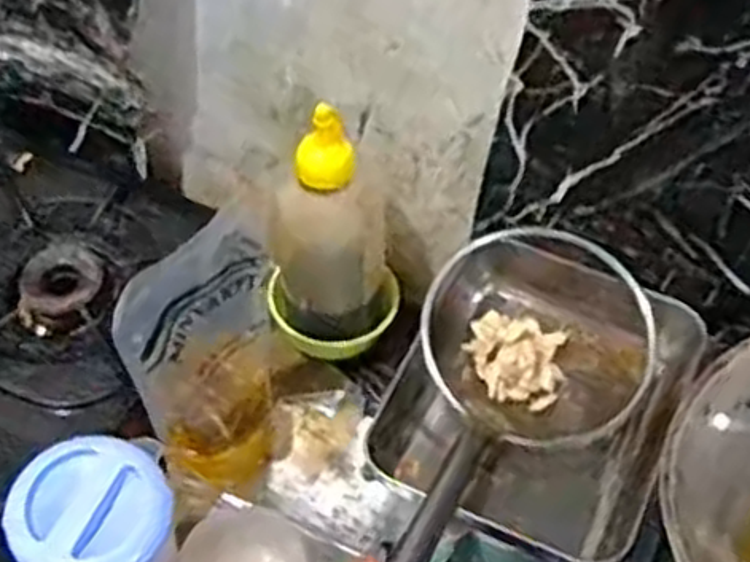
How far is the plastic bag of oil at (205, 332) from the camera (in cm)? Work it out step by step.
Edge pixels: (152, 263), (257, 483)
Actual span ~ 18.2 cm
Apparent span = sqrt((257 - 152)**2 + (483 - 263)**2) = 244 px
Focal length ~ 990 px
Depth = focal length * actual span / apparent span = 990 * 18.2 / 244 = 73.8 cm
